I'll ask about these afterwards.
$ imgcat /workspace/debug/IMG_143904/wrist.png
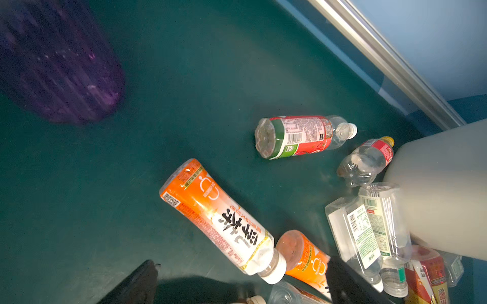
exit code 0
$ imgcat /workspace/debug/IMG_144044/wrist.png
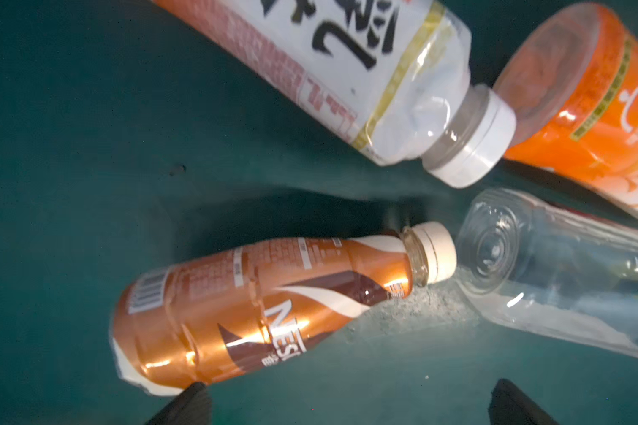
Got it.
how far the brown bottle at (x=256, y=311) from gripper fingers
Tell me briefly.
The distance separating the brown bottle at (x=256, y=311) from the fingertips is 53 millimetres.

